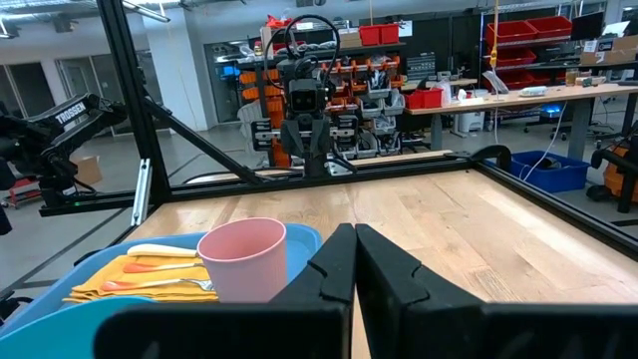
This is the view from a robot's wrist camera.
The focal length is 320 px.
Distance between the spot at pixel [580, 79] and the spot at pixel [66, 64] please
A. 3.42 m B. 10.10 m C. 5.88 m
C
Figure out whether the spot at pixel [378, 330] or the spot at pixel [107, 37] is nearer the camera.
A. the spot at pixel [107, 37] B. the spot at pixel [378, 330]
B
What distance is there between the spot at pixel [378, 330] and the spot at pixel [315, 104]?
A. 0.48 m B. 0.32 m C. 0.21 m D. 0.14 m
A
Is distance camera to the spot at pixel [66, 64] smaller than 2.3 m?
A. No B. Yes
A
